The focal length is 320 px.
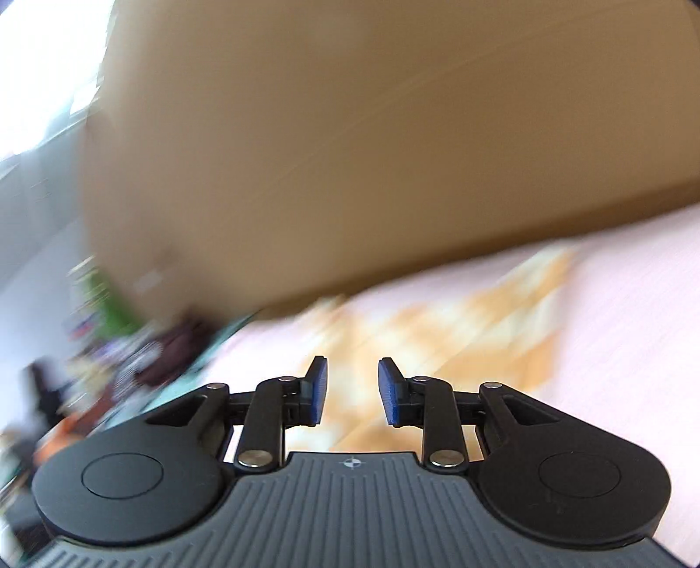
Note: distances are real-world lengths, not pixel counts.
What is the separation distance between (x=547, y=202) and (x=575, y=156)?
0.160 ft

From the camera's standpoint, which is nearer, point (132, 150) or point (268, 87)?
point (268, 87)

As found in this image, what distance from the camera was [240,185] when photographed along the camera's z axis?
369 millimetres

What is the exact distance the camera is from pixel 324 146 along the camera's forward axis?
0.926 ft

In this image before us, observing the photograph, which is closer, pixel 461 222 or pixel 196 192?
pixel 461 222

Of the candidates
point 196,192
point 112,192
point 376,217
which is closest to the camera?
point 376,217

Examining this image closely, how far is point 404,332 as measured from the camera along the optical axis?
27.1 centimetres

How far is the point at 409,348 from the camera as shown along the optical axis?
25.3 centimetres

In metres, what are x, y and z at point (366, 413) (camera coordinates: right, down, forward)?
(0.010, 0.089, 0.212)

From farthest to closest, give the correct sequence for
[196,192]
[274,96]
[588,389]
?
1. [196,192]
2. [274,96]
3. [588,389]

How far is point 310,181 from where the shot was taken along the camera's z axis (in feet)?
1.052

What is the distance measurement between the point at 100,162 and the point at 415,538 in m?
0.794

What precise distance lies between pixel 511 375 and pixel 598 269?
107 millimetres

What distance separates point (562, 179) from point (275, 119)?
261mm

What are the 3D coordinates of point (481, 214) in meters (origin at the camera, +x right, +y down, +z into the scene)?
(0.114, -0.062, 0.267)

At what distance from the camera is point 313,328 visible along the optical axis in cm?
40.7

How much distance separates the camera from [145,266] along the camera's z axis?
778 millimetres

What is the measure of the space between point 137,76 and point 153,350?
0.753 metres

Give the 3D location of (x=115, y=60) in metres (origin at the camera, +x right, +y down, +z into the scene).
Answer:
(-0.352, -0.333, 0.295)

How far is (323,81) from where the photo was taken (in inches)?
9.16

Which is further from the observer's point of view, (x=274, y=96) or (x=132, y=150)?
(x=132, y=150)

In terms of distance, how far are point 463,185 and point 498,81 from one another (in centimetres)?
9.7

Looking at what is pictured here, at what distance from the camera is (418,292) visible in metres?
0.303
